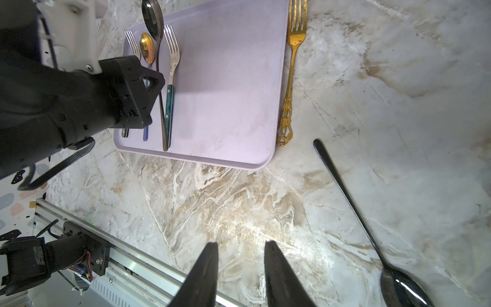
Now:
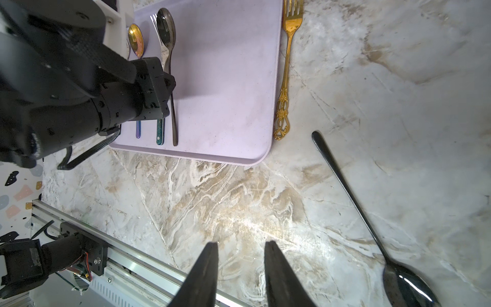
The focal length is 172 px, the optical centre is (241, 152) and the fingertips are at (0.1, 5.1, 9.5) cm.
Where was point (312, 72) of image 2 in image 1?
[314, 84]
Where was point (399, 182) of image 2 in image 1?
[396, 189]
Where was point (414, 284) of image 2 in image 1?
[410, 288]
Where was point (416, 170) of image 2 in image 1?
[412, 178]
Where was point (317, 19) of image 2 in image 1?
[320, 35]
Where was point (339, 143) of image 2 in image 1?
[339, 151]
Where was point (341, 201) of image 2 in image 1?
[341, 207]
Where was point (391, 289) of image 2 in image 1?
[388, 293]
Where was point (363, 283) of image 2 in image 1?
[361, 288]
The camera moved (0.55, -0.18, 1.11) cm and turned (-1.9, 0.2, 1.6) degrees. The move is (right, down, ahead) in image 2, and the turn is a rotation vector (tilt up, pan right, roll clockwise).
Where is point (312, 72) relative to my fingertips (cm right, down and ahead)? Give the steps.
Match in image 1: (314, 84)
Lens distortion: small
With the camera's turn undone = (314, 84) rotated by (1.9, -0.2, -1.6) degrees = (312, 75)
Disparity in y = 75 - 72 = 3 px, too small to triangulate
Depth ≈ 22.4 cm
Right of the camera ≈ 9.2 cm
Down from the camera ≈ -9.7 cm
From the fingertips = (right, down, depth) - fingertips = (9.2, -9.7, 22.4) - (0.1, 5.1, 9.5) = (9.1, -14.8, 12.9) cm
Would closing now pinch that exact spot? no
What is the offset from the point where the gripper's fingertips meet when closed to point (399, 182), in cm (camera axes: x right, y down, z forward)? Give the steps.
Match in image 1: (396, 189)
Lens distortion: small
With the camera's turn undone = (396, 189) rotated by (1.9, -0.2, -1.6) degrees = (395, 179)
Disparity in x = 395 - 399 = -4 px, too small to triangulate
Depth ≈ 18.6 cm
Right of the camera ≈ 17.0 cm
Down from the camera ≈ 3.0 cm
From the fingertips = (right, down, depth) - fingertips = (17.0, 3.0, 18.6) - (0.1, 5.1, 9.5) = (16.9, -2.1, 9.1) cm
Would closing now pinch that exact spot? no
